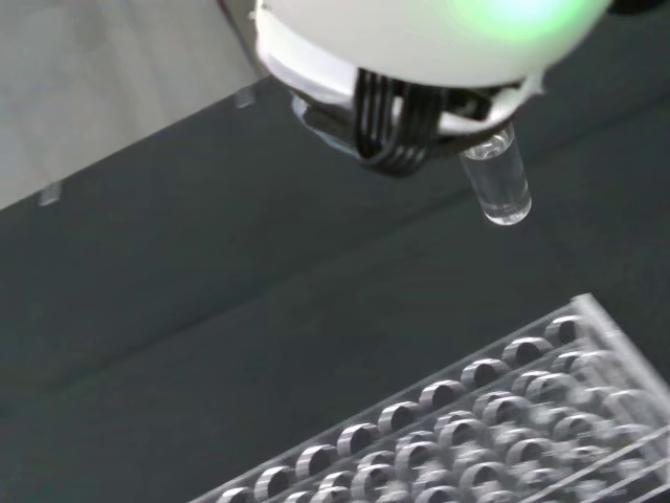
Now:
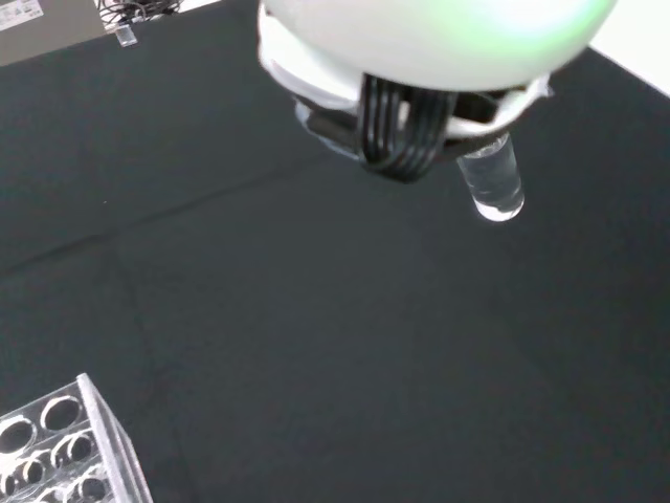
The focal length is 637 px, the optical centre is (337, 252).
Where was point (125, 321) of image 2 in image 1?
[548, 254]
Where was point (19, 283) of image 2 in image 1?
[427, 226]
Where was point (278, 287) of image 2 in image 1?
out of view
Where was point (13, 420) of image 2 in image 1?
[522, 338]
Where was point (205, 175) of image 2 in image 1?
[587, 105]
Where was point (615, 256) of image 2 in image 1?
out of view
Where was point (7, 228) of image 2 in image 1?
[399, 179]
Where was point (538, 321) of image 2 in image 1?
out of view
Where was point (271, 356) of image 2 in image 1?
out of view
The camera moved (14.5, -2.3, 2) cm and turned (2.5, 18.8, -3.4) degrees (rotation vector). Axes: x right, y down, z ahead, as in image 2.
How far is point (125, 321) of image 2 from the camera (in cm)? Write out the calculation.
Match in image 1: (548, 254)
Lens distortion: small
With the camera's turn undone = (548, 254) rotated by (-2.5, -18.8, 3.4) degrees = (331, 287)
Shift in x = 331 - 125 = 206 px
Pixels from centre = 331 - 337 = -6 px
Depth = (focal length · move right - pixels from centre · move ahead) / shift = (637 · 14.5 - (-6) · 2) / 206 = (9236.5 - (-12)) / 206 = 9248.5 / 206 = 44.9 cm
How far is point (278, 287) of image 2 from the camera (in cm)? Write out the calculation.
Match in image 1: out of view, so can't triangulate
Depth by eye ≈ 46.8 cm
